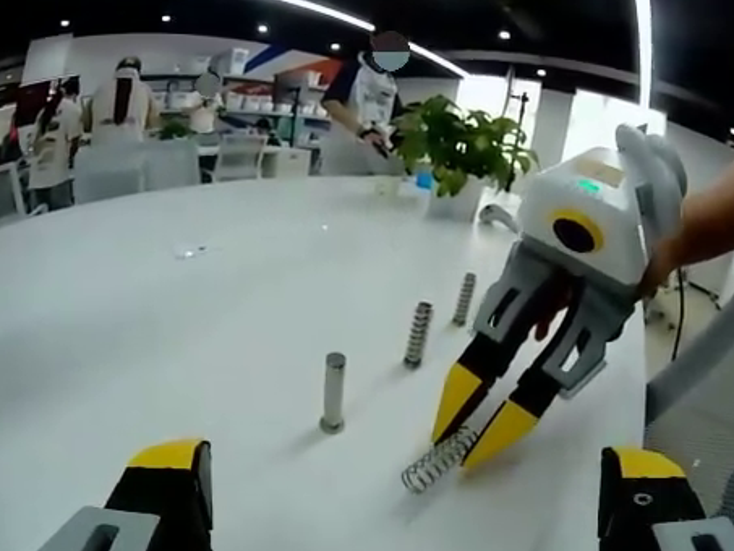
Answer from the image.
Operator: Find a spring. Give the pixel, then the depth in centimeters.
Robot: (435, 462), 15.9 centimetres
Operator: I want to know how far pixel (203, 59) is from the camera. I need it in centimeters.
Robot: 389.1
